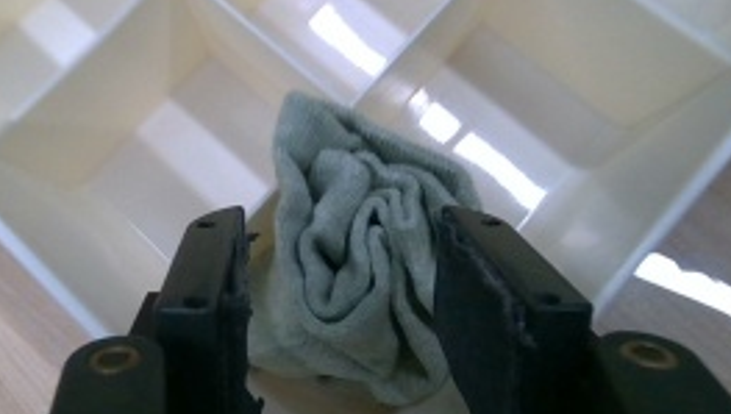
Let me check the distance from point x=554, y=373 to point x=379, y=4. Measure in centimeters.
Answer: 14.8 cm.
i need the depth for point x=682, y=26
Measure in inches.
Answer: 5.7 in.
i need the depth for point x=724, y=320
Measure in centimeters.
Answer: 18.0 cm.
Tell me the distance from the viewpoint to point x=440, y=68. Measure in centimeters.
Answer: 18.9 cm.
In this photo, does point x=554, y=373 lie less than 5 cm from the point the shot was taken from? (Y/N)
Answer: N.
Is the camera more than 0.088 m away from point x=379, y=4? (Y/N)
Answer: Y.
